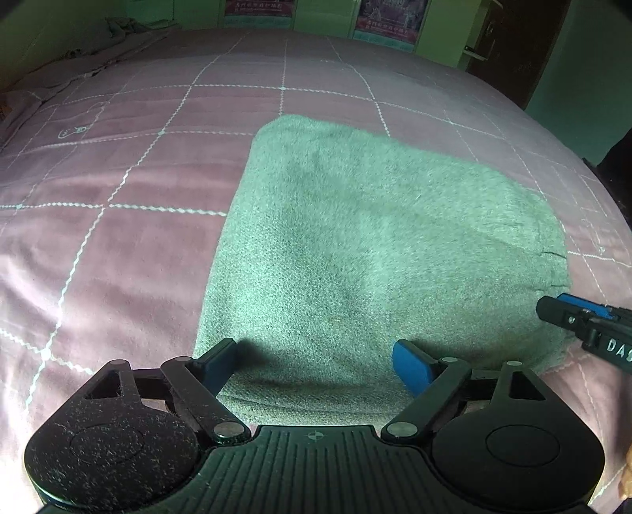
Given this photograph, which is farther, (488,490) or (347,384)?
(347,384)

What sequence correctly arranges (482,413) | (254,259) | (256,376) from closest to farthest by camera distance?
1. (482,413)
2. (256,376)
3. (254,259)

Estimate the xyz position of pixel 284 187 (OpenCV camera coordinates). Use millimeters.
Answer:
(-24, -62, 210)

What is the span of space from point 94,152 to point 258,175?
253mm

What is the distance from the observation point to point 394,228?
0.665 feet

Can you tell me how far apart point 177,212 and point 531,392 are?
26.2 centimetres

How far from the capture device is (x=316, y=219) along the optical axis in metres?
0.197

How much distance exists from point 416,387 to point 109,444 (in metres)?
0.113

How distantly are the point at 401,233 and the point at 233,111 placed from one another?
29.5cm

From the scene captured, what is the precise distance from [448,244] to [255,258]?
13.4 cm

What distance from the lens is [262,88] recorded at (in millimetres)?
401

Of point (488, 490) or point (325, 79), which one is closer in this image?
point (488, 490)

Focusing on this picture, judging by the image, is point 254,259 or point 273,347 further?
point 254,259

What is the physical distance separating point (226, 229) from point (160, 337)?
0.283ft

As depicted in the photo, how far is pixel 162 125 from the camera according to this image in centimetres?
31.5

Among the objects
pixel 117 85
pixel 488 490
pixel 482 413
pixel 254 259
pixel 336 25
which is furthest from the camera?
pixel 336 25

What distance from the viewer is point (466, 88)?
72.4cm

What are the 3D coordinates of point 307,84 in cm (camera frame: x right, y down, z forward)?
(-1.6, -32.2, 43.4)

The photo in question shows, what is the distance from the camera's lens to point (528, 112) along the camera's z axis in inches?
78.36

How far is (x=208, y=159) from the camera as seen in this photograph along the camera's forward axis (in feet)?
0.912

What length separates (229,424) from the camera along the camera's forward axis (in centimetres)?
6.4

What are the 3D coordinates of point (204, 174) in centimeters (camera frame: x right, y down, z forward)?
(-10.9, -9.6, 26.4)

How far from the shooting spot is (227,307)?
0.533 ft
